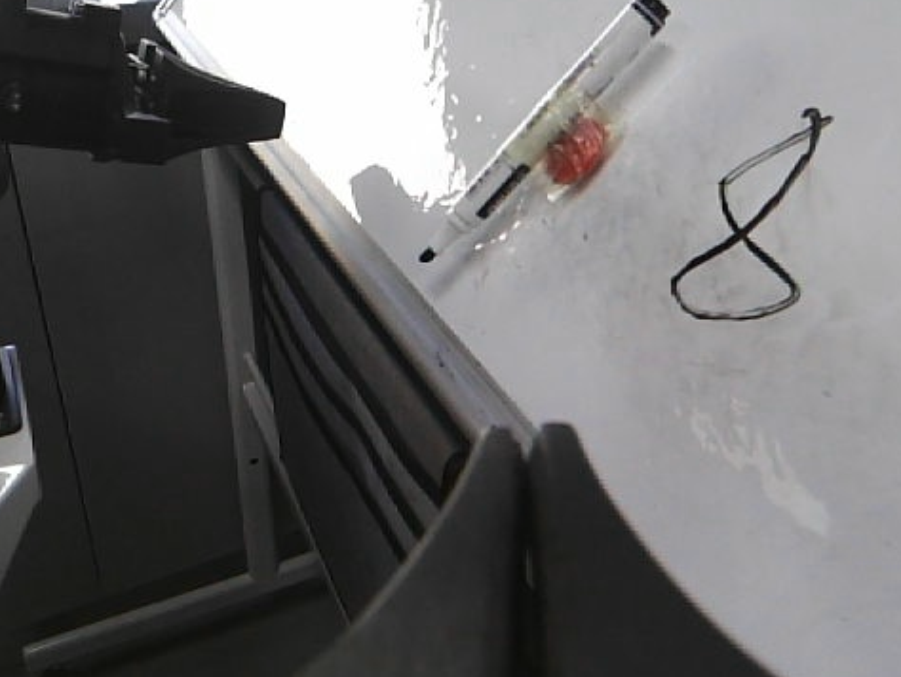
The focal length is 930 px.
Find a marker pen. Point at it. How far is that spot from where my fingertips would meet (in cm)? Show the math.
Where the fingertips would meet: at (529, 493), depth ≈ 11.7 cm
Marker pen: at (645, 14), depth ≈ 35.2 cm
Forward = object depth - fingertip depth = 35.2 - 11.7 = 23.5 cm
Right of the fingertips ≈ 4.5 cm
Down from the fingertips ≈ -11.7 cm
Distance = √(forward² + right² + down²) = √(23.5² + 4.5² + (-11.7)²) = 26.6 cm
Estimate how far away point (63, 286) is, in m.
1.04
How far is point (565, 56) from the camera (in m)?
0.42
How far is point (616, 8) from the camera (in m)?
0.41
